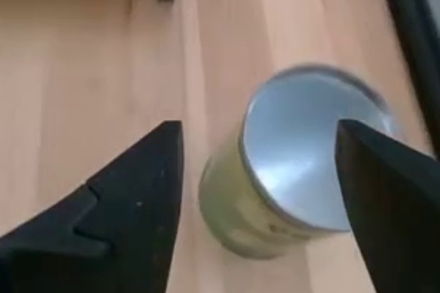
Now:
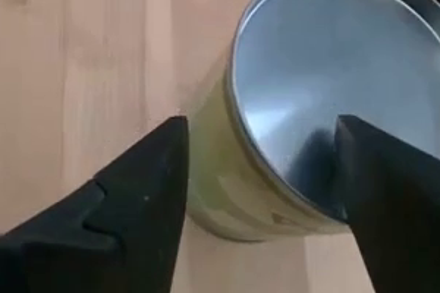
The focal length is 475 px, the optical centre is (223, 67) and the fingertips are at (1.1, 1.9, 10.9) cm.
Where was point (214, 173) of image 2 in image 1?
[232, 200]
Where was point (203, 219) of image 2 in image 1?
[226, 240]
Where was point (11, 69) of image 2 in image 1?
[92, 131]
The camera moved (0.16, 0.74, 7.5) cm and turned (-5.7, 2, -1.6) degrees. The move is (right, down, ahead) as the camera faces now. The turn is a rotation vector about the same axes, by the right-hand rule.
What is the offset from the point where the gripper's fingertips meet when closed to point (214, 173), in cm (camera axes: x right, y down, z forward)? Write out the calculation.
In image 1: (232, 200)
Lens distortion: too large to triangulate
Estimated depth ~ 13.1 cm
Right of the camera = (x - centre x) * depth / focal length = (214 - 223) * 13.1 / 475 = -0.2 cm
Down from the camera = (y - centre y) * depth / focal length = (173 - 67) * 13.1 / 475 = 2.9 cm
From the fingertips = (right, down, depth) - fingertips = (-0.2, 2.9, 13.1) - (1.1, 1.9, 10.9) = (-1.3, 1.0, 2.2) cm
If I closed now, would that point be between the fingertips? no
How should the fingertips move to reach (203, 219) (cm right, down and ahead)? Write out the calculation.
In image 1: (226, 240)
Lens distortion: small, but there's too little parallax to triangulate reliably
Estimated depth ~ 17.1 cm
Right of the camera = (x - centre x) * depth / focal length = (203 - 223) * 17.1 / 475 = -0.7 cm
Down from the camera = (y - centre y) * depth / focal length = (219 - 67) * 17.1 / 475 = 5.5 cm
From the fingertips = (right, down, depth) - fingertips = (-0.7, 5.5, 17.1) - (1.1, 1.9, 10.9) = (-1.8, 3.6, 6.2) cm
If I closed now, would that point be between the fingertips? no
